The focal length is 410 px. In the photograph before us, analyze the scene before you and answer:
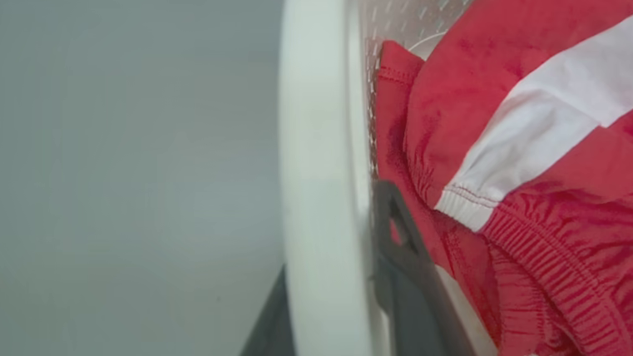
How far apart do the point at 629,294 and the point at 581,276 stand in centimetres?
1.6

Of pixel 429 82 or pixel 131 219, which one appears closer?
pixel 429 82

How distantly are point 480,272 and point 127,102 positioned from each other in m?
0.19

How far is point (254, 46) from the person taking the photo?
0.22 meters

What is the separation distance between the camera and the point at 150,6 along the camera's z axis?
8.71 inches

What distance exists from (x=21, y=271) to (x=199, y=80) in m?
0.13

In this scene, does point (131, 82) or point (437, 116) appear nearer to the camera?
point (437, 116)

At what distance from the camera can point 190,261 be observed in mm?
214

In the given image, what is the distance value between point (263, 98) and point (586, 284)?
0.17 meters

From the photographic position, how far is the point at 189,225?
0.21 metres

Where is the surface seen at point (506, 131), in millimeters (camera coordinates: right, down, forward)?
(68, -17, 138)

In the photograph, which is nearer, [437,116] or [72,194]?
[437,116]

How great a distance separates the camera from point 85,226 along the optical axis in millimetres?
215

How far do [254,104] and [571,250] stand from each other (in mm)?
162

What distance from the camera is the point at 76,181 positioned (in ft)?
0.71

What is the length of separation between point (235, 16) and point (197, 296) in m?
0.15

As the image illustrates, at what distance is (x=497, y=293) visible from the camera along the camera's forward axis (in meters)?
0.15

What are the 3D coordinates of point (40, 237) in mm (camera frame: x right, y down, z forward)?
(-139, 30, 215)

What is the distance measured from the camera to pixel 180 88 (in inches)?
8.63

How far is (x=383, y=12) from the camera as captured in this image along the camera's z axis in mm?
141

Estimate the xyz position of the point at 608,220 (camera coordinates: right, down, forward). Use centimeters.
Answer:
(10.7, 1.6, 13.6)
